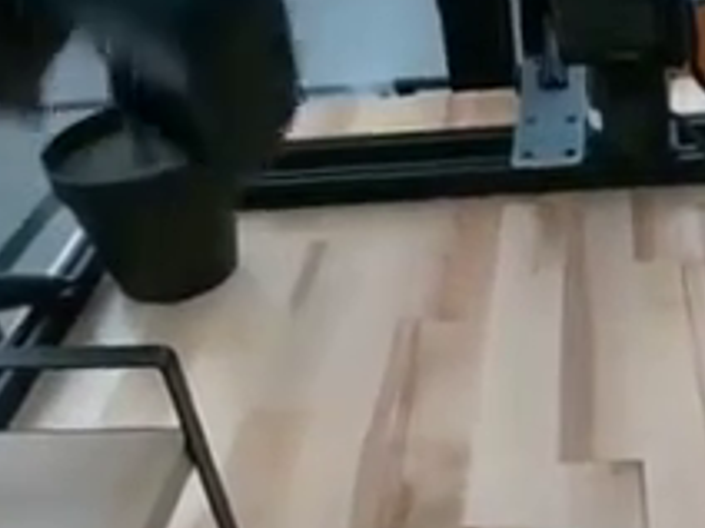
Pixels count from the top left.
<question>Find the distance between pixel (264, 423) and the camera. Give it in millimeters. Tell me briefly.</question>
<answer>About 606 millimeters from the camera.</answer>
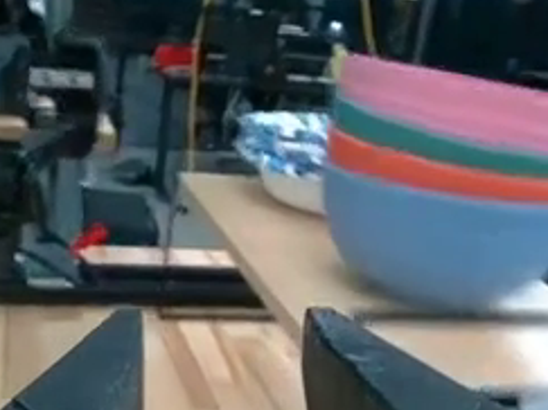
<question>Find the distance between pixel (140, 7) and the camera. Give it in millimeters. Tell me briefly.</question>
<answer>About 4426 millimeters from the camera.</answer>
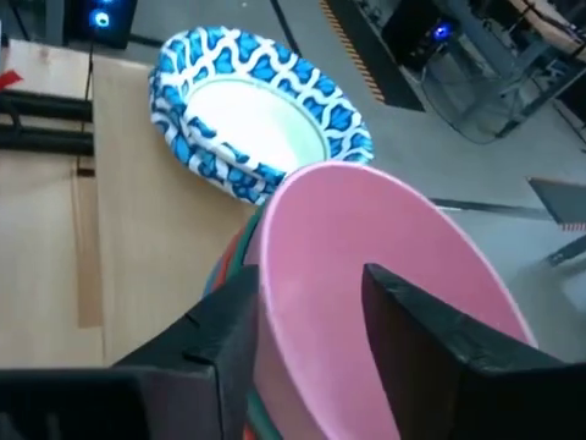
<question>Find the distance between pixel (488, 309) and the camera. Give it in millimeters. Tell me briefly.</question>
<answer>About 191 millimeters from the camera.</answer>
